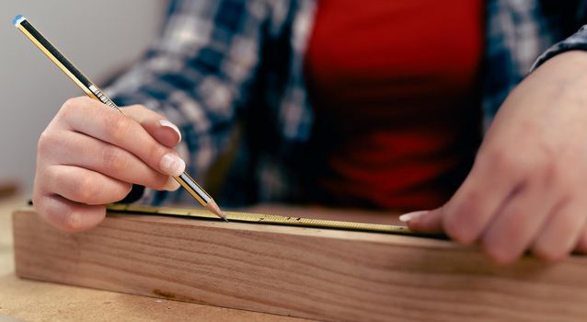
Give the true size of the pencil at (103, 99) along its longest axis. I need it in centimetres. Just the number. Answer: 17.8
Q: distance between the measuring tape at (267, 220) and the pencil at (103, 99) in centimetres? Just the number. Answer: 12.8
How far does the pencil at (103, 99) lie from the point of view of this shot in centimetres? Just the number. Answer: 49.5
How far does the camera sit from the measuring tape in centimetres? Just the number. Answer: 47.5
